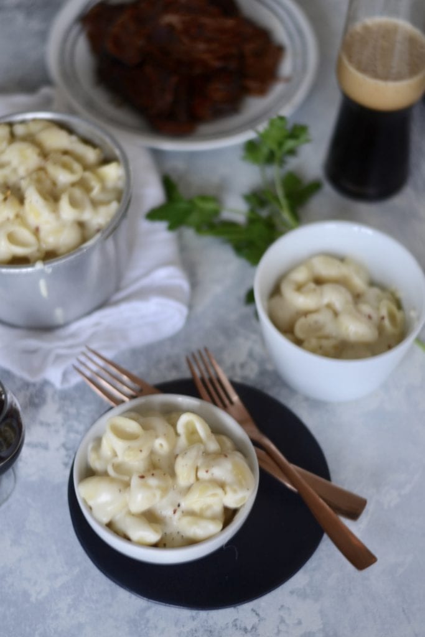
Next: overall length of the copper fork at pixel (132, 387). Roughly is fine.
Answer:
0.20 metres
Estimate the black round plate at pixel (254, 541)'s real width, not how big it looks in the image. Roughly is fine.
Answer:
0.13 metres
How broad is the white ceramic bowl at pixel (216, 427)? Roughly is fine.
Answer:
0.11 metres
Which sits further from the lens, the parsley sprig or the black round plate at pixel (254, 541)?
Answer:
the parsley sprig
